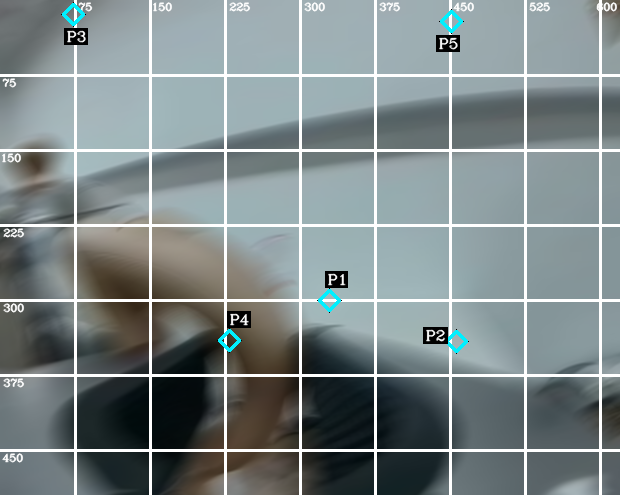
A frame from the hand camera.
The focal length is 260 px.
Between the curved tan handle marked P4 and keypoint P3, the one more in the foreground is the curved tan handle marked P4.
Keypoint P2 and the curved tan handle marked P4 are 81.1 cm apart.
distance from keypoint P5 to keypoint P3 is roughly 236.2 cm
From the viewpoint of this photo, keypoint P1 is 109.1 cm away.
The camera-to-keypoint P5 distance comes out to 64.5 cm.
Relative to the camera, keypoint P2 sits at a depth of 72.2 cm.
